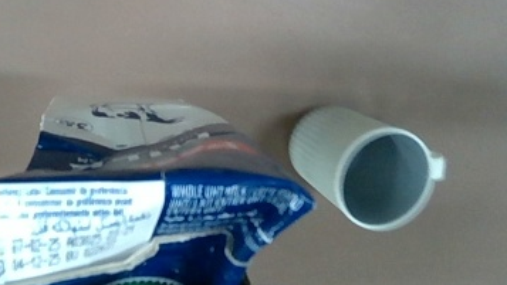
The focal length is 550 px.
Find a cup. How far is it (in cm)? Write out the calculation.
Pixel: (404, 172)
Edges: (305, 117), (422, 208)
Size in the image = √((422 - 305)² + (208 - 117)²) = 148 px
Actual size ≈ 11.8 cm
Distance from the camera = focal length × actual size / size in the image = 550 × 11.8 / 148 = 43.9 cm
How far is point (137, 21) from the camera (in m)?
0.45
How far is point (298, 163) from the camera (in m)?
0.48
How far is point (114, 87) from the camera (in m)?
0.46
